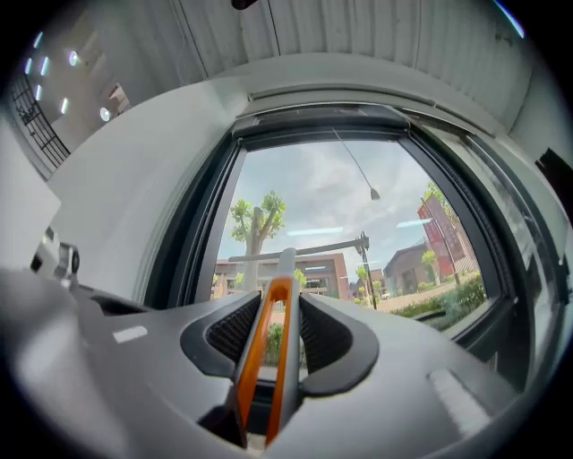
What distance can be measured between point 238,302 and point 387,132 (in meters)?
0.76

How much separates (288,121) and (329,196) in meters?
0.37

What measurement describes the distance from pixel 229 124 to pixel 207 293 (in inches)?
28.71

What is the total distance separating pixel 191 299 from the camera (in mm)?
221

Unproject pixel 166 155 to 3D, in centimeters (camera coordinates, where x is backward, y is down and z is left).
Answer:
(-24.5, -17.0, 28.2)

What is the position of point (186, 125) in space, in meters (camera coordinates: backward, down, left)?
(-0.296, -0.301, 0.289)

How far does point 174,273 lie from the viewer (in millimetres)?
224

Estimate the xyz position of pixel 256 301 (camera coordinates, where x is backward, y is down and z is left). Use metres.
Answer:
(-0.094, 0.058, 0.020)

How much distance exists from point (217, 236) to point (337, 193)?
0.39m

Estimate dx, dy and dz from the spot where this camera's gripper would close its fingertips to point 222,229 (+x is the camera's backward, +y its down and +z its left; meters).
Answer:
(-0.252, -0.043, 0.163)

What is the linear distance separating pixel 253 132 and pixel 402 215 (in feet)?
2.09

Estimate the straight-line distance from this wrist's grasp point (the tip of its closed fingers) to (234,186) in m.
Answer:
0.42

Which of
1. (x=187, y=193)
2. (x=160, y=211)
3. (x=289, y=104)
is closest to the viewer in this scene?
(x=160, y=211)

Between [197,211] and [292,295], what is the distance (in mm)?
321

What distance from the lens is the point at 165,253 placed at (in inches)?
8.73

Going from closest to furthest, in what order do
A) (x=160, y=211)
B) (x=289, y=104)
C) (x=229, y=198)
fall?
(x=160, y=211), (x=229, y=198), (x=289, y=104)

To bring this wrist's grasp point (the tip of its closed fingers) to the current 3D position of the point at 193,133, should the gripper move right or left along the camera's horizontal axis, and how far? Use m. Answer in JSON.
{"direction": "left", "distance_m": 0.277}

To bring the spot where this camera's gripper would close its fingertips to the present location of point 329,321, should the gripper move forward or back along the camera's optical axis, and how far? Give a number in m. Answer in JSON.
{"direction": "back", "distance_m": 0.046}

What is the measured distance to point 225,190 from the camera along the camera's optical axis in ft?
1.29

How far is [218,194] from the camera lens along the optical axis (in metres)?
0.36

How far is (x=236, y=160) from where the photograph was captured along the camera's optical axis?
0.48 meters

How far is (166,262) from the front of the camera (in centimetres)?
21.7

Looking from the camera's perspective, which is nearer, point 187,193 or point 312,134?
point 187,193

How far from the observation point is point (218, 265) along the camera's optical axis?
1.049 feet

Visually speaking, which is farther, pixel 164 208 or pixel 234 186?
pixel 234 186

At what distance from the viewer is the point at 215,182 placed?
362 millimetres

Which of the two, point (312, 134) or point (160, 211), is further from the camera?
point (312, 134)
